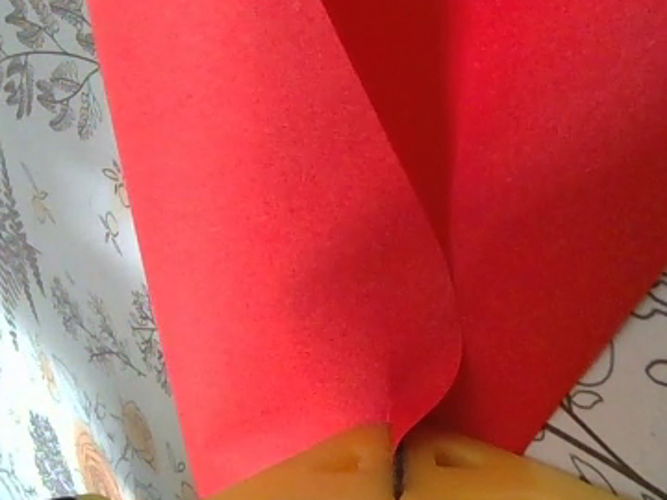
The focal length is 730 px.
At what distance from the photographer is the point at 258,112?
91mm

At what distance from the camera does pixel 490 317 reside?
0.076m

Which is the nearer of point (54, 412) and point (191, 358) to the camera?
point (191, 358)

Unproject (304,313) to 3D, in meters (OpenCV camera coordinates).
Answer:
(-0.004, 0.008, 0.098)

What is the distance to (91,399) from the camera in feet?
0.702

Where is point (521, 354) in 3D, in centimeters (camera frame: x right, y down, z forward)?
(1.9, 1.1, 7.5)

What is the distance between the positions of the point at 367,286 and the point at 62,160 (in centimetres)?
11.3

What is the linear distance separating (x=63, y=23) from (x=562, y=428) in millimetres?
127

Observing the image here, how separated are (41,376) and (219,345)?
162 millimetres

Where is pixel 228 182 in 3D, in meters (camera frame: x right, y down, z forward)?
(-0.014, -0.009, 0.100)

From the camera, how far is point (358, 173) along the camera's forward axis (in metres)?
0.083

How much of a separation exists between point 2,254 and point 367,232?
0.657ft

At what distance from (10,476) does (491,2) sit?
378 millimetres

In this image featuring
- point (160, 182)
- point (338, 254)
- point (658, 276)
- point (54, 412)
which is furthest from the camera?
point (54, 412)

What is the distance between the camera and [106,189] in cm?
15.7

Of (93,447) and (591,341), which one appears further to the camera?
(93,447)

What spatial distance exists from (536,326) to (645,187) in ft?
0.064

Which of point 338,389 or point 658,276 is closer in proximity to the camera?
point 658,276

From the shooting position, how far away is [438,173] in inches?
2.93

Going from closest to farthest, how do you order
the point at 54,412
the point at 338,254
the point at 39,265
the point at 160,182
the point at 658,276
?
the point at 658,276 < the point at 338,254 < the point at 160,182 < the point at 39,265 < the point at 54,412

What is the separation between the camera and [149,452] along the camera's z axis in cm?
18.6

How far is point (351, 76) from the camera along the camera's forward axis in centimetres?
7.9

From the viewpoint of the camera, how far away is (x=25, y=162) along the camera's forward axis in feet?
0.655
